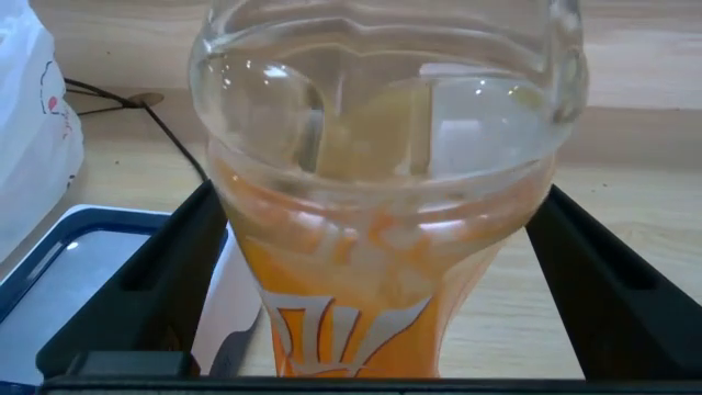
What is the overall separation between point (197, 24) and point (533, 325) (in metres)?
0.47

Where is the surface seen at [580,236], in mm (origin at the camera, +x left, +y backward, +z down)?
(-60, -91, 10)

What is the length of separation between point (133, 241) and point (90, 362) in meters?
0.13

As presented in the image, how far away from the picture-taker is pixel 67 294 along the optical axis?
156 millimetres

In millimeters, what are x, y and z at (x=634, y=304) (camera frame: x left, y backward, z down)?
(-59, -72, 22)

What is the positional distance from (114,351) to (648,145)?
472 mm

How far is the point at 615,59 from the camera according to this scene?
1.300 ft

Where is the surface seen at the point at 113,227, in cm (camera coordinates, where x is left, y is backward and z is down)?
(11.9, -18.2, 1.5)

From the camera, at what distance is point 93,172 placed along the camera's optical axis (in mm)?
340

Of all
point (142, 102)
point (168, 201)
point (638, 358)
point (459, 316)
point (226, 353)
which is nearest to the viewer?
point (638, 358)

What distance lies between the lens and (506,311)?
0.22 metres

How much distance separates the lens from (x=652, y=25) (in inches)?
14.57

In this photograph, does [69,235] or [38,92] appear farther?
[38,92]

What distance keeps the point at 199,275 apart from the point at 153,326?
0.92 inches

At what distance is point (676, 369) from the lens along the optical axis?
0.06 m

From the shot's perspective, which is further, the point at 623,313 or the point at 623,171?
the point at 623,171

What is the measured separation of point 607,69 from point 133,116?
554mm

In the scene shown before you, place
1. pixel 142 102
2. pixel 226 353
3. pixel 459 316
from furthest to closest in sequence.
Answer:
1. pixel 142 102
2. pixel 459 316
3. pixel 226 353

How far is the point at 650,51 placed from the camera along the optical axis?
1.269ft

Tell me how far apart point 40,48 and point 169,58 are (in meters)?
0.24

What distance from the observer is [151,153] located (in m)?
0.36

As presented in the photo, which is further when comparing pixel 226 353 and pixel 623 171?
pixel 623 171

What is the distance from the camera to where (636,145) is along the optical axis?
0.36 metres
